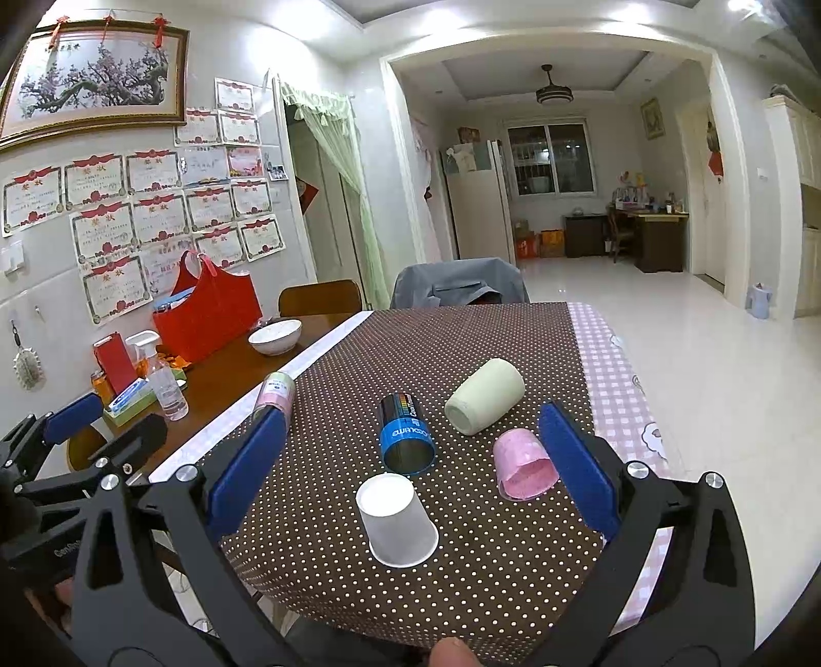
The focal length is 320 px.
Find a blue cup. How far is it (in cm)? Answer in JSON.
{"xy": [405, 436], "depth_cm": 35.3}
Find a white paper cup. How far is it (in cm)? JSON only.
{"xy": [397, 523], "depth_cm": 22.7}
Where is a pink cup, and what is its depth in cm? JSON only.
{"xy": [523, 464], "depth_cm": 28.1}
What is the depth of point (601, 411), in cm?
39.0
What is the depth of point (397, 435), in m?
0.357
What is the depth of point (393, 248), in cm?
260.6
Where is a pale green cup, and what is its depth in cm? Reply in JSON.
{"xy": [485, 403], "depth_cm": 39.6}
